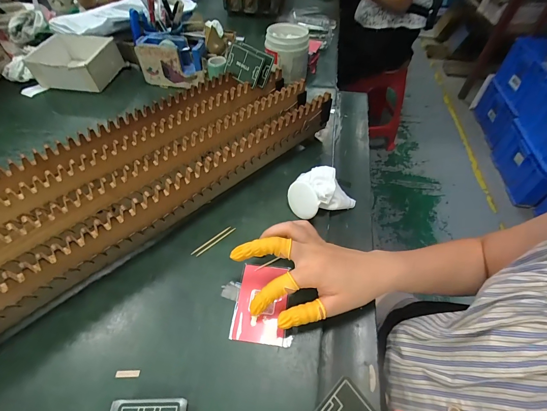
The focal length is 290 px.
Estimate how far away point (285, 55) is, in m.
0.596
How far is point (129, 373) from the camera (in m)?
0.277
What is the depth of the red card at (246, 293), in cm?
32.4
